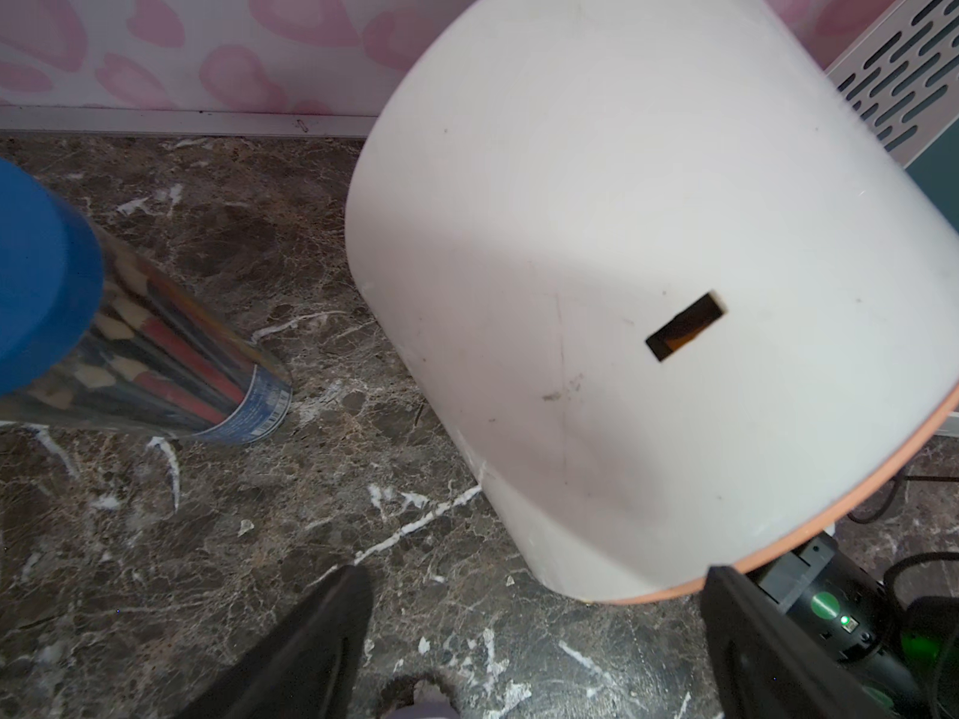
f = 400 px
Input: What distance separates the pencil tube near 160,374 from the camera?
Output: Around 160 mm.
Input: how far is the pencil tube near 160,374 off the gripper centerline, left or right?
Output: 149 mm left.
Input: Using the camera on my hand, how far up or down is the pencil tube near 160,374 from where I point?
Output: 10 mm up.
